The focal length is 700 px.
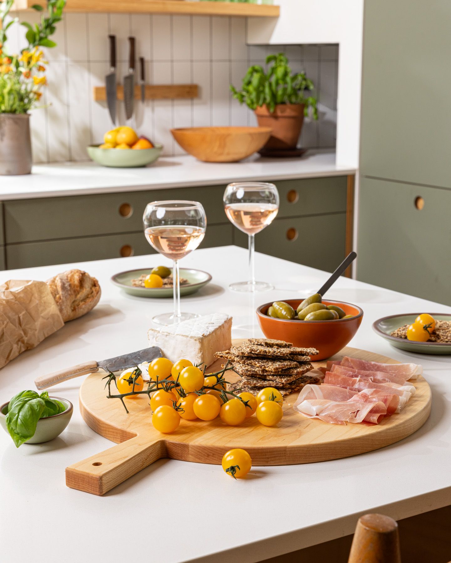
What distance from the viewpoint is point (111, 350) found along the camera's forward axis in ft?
3.70

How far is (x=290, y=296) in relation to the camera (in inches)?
56.1

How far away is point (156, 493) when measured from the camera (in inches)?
27.5

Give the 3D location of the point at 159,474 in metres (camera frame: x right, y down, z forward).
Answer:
(-0.07, 0.20, 0.74)

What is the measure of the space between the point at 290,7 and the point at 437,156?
117 centimetres

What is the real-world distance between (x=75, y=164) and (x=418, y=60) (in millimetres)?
1599

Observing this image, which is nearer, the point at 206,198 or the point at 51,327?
the point at 51,327

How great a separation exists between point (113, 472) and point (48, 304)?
1.84ft

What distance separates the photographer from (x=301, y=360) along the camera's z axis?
2.96 ft

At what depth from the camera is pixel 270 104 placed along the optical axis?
3.46 m

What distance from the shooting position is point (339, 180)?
3.15m

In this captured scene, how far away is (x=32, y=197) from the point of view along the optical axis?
8.25 ft

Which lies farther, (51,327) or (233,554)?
(51,327)

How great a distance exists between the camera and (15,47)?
3141 mm

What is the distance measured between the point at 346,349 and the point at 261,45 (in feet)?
9.92

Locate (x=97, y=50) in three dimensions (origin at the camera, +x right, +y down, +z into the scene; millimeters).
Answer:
(-611, -1108, 3336)

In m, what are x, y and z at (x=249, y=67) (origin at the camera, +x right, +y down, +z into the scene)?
(0.13, -1.16, 3.78)

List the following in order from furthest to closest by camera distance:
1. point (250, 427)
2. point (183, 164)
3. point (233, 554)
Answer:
point (183, 164), point (250, 427), point (233, 554)

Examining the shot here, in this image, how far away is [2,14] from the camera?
290cm

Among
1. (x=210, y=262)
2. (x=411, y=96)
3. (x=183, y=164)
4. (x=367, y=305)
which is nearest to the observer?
(x=367, y=305)

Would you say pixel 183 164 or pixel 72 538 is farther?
pixel 183 164

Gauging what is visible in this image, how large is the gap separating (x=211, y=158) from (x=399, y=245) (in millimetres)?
974

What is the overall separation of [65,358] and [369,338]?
0.51 m
